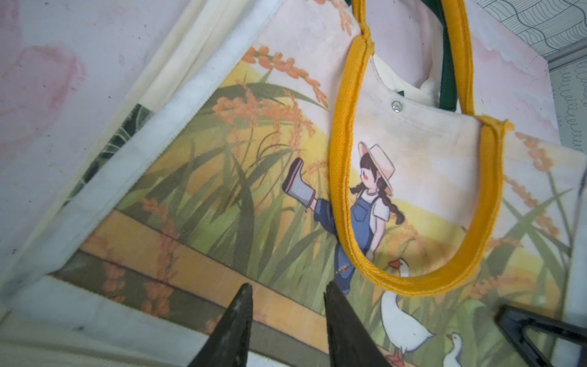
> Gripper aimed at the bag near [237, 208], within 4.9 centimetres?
Yes.
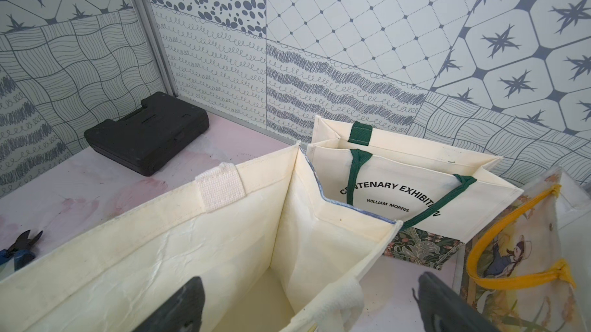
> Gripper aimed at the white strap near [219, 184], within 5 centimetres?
No.
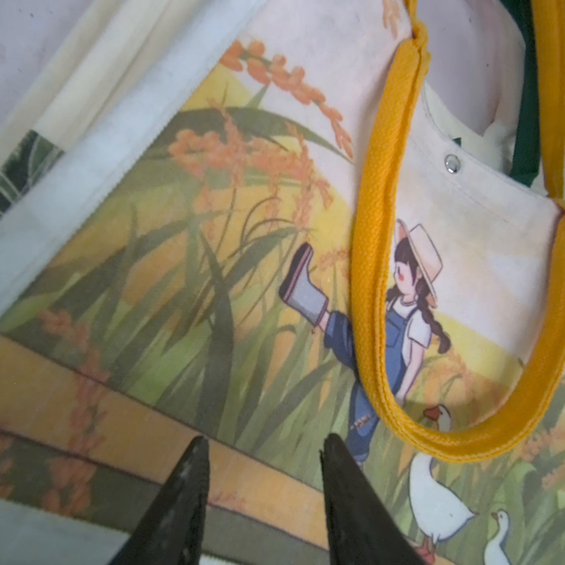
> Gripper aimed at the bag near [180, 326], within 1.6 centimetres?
No.
